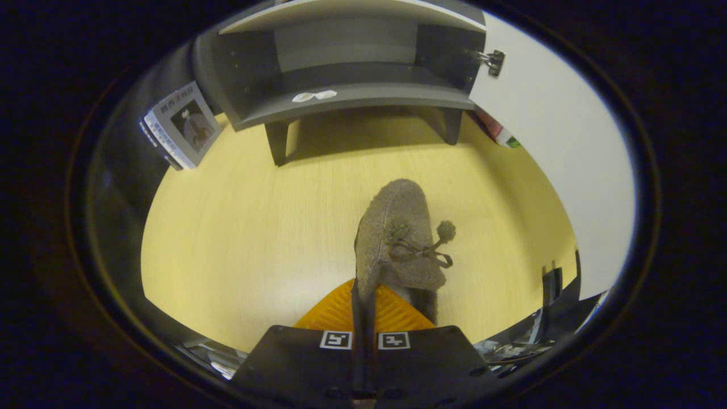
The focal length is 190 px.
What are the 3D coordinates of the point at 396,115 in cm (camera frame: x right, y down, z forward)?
(6.2, -24.2, 35.3)

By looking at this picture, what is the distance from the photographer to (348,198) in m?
0.254

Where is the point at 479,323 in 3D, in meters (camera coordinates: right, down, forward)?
(0.146, 0.169, 0.169)

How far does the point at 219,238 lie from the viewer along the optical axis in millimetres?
216

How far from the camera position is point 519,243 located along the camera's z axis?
226 mm

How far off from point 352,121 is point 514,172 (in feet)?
1.201

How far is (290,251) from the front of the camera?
0.716ft

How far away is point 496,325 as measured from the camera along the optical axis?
0.542 ft

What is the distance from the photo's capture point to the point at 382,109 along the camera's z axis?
1.203 feet

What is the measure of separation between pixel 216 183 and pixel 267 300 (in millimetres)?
262

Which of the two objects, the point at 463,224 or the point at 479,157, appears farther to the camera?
the point at 479,157

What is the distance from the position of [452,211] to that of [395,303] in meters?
0.191

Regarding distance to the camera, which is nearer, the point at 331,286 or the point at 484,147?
the point at 331,286

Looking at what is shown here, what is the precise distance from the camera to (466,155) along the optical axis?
30.7 centimetres

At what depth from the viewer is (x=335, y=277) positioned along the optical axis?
0.685 feet

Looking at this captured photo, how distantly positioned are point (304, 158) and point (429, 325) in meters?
0.304

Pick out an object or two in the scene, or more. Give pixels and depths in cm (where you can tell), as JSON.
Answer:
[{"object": "grey felt shoe", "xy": [397, 239]}, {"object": "white wall", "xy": [568, 170]}, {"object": "bench", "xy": [371, 85], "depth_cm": 20.9}, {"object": "shoe cabinet", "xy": [346, 73], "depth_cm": 20.8}]

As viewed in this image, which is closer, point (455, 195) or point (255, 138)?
point (455, 195)
